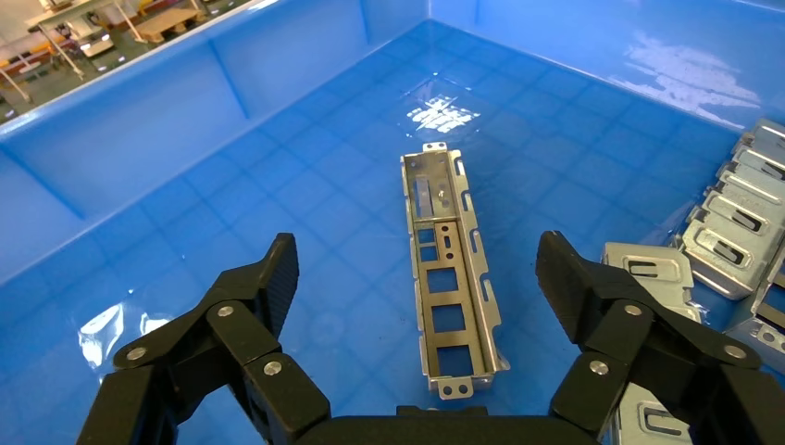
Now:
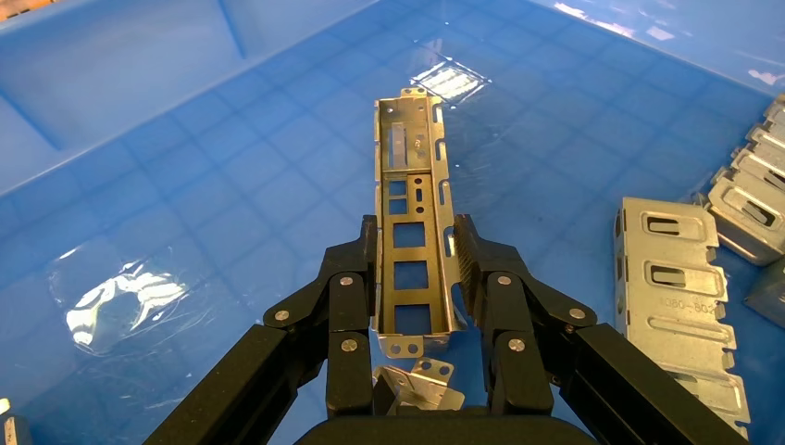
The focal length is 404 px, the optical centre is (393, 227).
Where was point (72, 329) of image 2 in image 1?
hidden
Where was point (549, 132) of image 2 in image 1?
[536, 178]
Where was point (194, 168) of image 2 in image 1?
[209, 229]
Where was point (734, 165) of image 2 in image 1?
[704, 207]
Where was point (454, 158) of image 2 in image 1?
hidden
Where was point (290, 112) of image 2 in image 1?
[294, 170]
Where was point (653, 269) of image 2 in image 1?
hidden
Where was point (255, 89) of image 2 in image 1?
[261, 148]
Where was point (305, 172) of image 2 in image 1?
[312, 229]
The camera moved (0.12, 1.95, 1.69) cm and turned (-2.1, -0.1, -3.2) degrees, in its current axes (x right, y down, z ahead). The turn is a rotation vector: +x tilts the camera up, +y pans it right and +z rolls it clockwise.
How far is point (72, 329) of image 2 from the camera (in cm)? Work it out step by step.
Match in image 1: hidden, so can't triangulate
Estimated depth ≈ 17.7 cm
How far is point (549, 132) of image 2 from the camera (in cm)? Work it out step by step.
Match in image 1: (536, 178)
Lens distortion: small
Corrected for the turn = (536, 178) rotated by (2.1, 0.1, 3.2) degrees = (540, 171)
Shift in y = 171 − 132 = 39 px
Pixels from centre = 171 − 227 = -56 px
Depth = (focal length × move down − pixels from centre × move ahead) / shift = (404 × 1.95 − (-56) × 1.69) / 39 = (787.8 − (-94.64)) / 39 = 882.44 / 39 = 22.6 cm
